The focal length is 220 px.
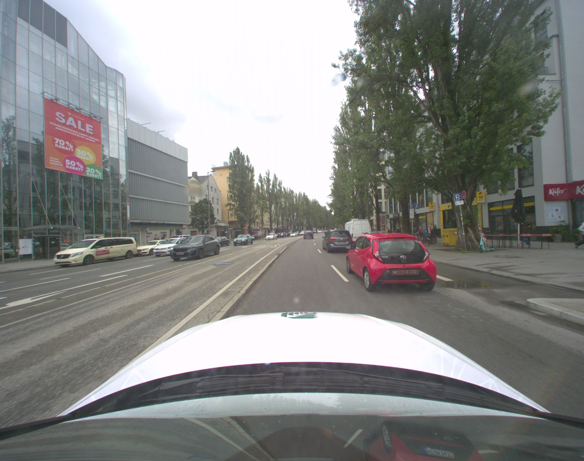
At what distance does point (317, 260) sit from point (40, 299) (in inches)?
377

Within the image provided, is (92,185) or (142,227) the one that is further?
(142,227)

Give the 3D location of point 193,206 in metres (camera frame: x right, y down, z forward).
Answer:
(-25.97, -5.71, 55.39)

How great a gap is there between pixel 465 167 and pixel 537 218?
10248mm

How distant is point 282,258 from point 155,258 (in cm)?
1092

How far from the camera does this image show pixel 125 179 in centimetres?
2838

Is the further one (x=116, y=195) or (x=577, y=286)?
(x=116, y=195)

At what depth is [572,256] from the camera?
9350 millimetres

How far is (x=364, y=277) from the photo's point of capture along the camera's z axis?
5.77 metres

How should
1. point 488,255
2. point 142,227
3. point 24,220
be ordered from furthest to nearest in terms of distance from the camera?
point 142,227
point 24,220
point 488,255

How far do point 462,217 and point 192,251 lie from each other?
16.3m

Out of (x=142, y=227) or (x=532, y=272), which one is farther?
(x=142, y=227)

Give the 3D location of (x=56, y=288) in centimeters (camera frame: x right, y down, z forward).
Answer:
(-753, 186, 687)

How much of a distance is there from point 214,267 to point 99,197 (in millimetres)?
26184

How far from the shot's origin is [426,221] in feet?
108

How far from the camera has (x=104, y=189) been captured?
26083mm

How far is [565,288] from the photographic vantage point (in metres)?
5.15

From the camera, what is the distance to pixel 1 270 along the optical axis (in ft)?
44.9

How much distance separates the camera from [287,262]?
33.9ft

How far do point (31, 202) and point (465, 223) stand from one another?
34784mm

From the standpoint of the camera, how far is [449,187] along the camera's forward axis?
582 inches

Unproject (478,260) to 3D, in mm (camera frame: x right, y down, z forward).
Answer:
(7718, 1317, 9223)

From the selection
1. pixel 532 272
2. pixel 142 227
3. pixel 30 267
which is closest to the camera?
pixel 532 272
